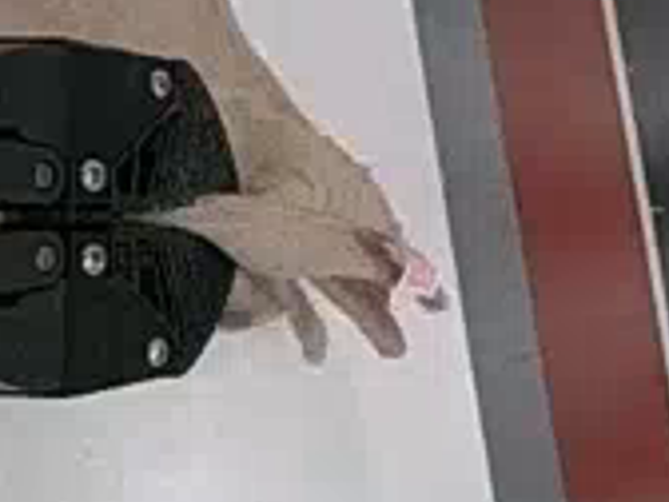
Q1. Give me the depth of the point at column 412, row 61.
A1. 0.478 m

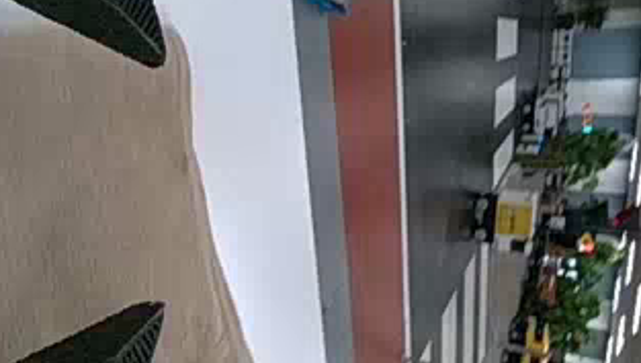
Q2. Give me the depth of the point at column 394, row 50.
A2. 2.873 m

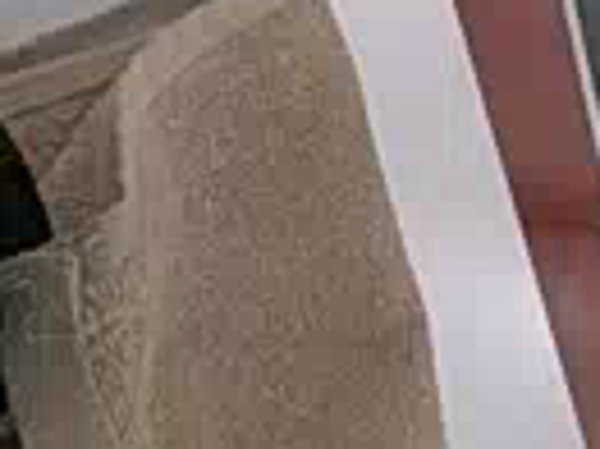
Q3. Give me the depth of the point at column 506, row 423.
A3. 0.515 m

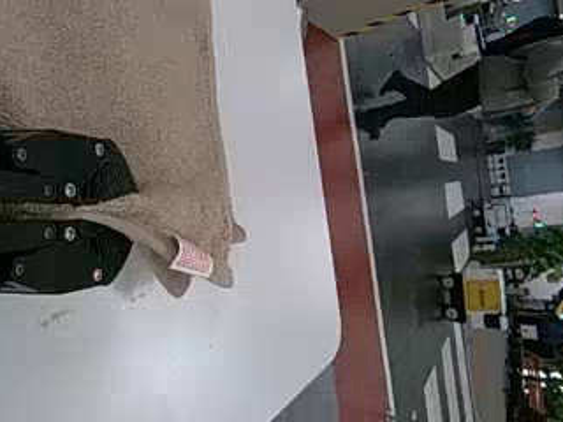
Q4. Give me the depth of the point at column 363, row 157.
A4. 3.066 m

